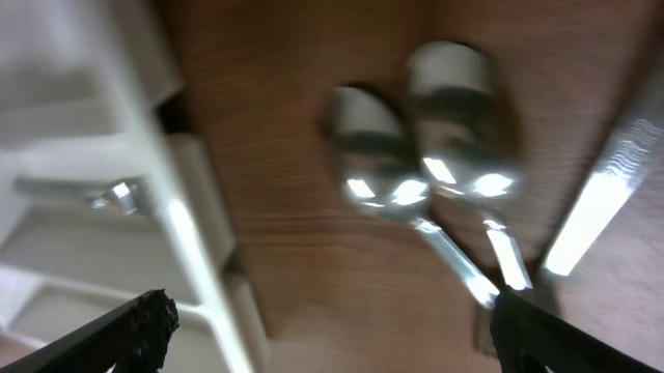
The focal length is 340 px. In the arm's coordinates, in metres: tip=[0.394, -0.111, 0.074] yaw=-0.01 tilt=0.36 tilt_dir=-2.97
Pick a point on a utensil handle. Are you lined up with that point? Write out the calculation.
Utensil handle: at (503, 242)
Going straight down, the gripper lands at: (384, 192)
Gap right in the picture ≈ 0.056 m
Gap up in the picture ≈ -0.022 m
Picture right, in the arm's axes = (cos(yaw), sin(yaw)) = (cos(-0.01), sin(-0.01)) = (1.000, -0.010)
Picture up, in the arm's axes = (-sin(yaw), cos(yaw)) = (0.010, 1.000)
Move = gap right × picture right + gap up × picture up = 0.056 × (1.000, -0.010) + (-0.022) × (0.010, 1.000) = (0.056, -0.023) m
Target = tip + move = (0.394, -0.111) + (0.056, -0.023) = (0.450, -0.134) m
Distance to move = √(0.056² + (-0.023)²) = 0.061 m
Lined up (within 0.02 m)? 0.061 ≥ 0.02, so no
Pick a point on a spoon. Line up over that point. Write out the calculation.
Spoon: at (471, 174)
Going straight down, the gripper lands at: (384, 192)
Gap right in the picture ≈ 0.034 m
Gap up in the picture ≈ 0.016 m
Picture right, in the arm's axes = (cos(yaw), sin(yaw)) = (cos(-0.01), sin(-0.01)) = (1.000, -0.010)
Picture up, in the arm's axes = (-sin(yaw), cos(yaw)) = (0.010, 1.000)
Move = gap right × picture right + gap up × picture up = 0.034 × (1.000, -0.010) + 0.016 × (0.010, 1.000) = (0.034, 0.016) m
Target = tip + move = (0.394, -0.111) + (0.034, 0.016) = (0.428, -0.095) m
Distance to move = √(0.034² + 0.016²) = 0.038 m
Lined up already (within 0.02 m)? 0.038 ≥ 0.02, so no
